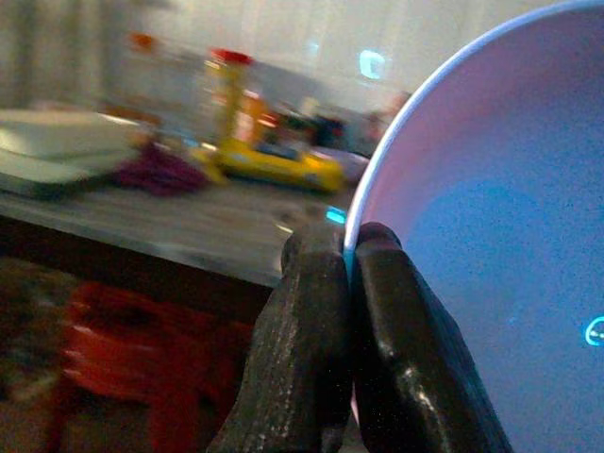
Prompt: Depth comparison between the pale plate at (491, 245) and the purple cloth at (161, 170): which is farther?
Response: The purple cloth.

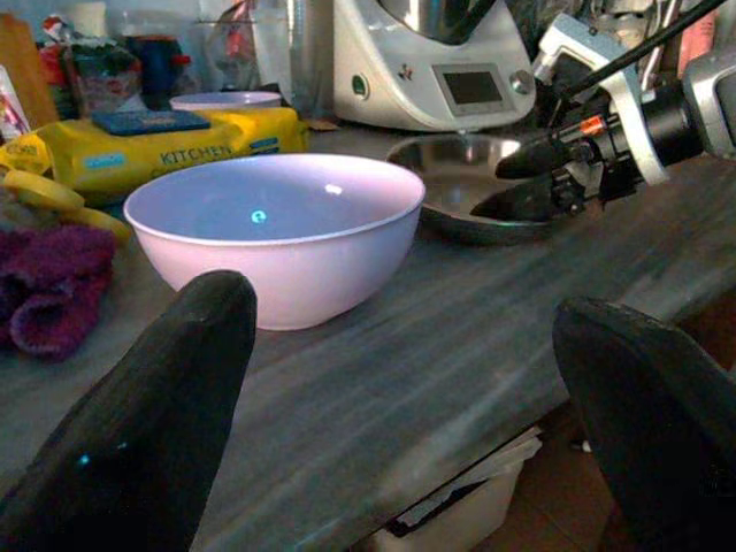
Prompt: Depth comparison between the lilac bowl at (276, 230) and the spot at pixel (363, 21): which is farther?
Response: The spot at pixel (363, 21).

